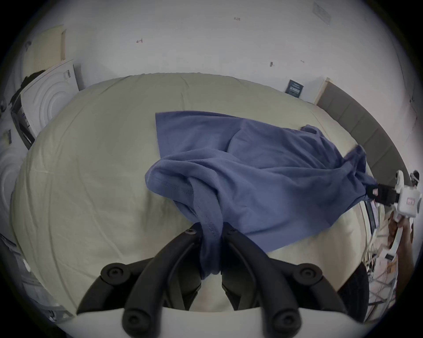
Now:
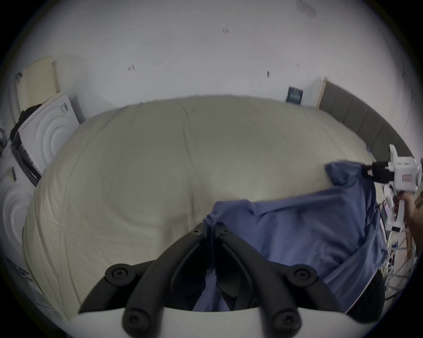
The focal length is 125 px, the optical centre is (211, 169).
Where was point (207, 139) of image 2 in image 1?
[203, 104]
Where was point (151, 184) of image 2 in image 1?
[147, 131]
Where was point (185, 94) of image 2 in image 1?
[187, 71]
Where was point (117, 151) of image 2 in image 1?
[118, 108]
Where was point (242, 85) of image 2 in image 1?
[243, 70]
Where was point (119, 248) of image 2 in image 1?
[106, 183]
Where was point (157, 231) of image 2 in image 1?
[146, 167]
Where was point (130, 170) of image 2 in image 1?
[129, 122]
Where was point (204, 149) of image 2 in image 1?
[198, 111]
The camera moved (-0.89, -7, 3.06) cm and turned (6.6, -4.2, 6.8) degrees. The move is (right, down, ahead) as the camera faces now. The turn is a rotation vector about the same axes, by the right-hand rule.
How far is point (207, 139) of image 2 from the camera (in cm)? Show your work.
Same point in image 1: (203, 104)
Lens distortion: too large to triangulate
Depth by eye ≈ 34.9 cm
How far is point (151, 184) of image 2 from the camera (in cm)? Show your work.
Same point in image 1: (147, 131)
Lens distortion: too large to triangulate
Depth by eye ≈ 24.1 cm
